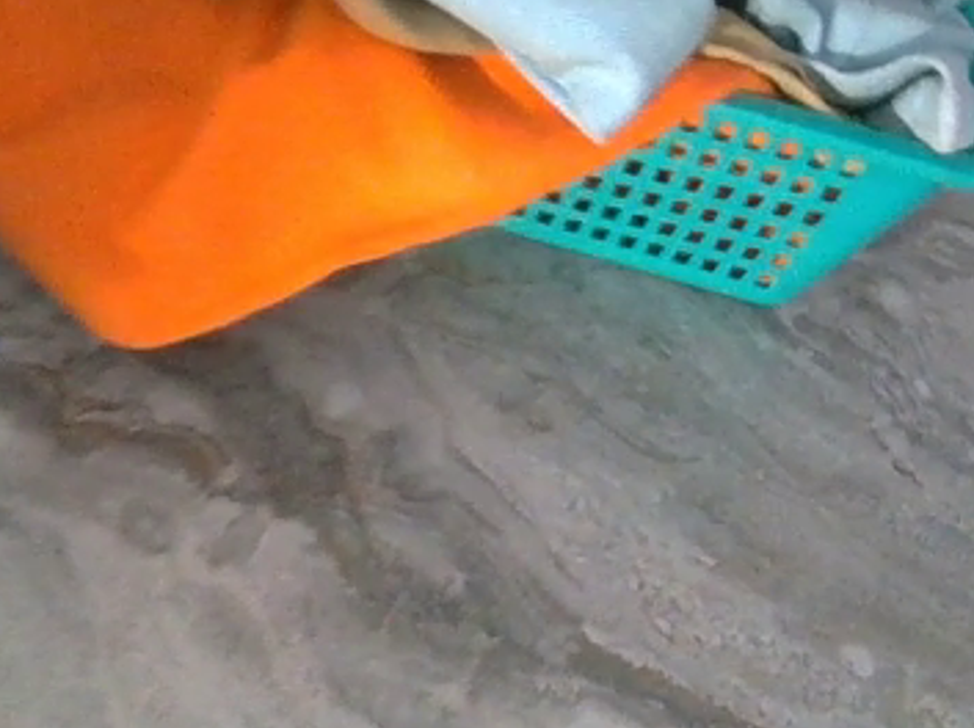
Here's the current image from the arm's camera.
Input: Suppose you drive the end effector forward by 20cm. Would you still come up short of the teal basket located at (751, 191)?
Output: yes
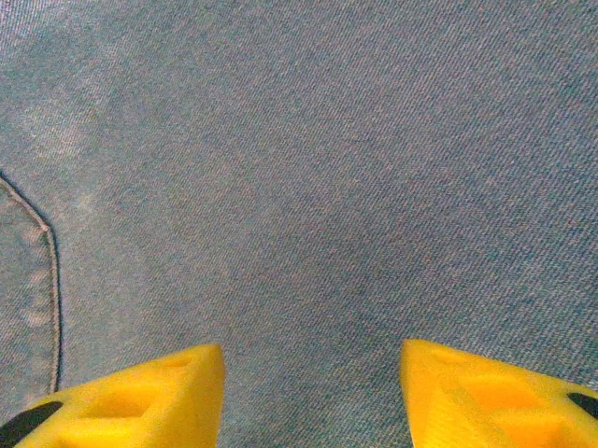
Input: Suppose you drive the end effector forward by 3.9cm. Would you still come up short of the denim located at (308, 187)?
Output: yes
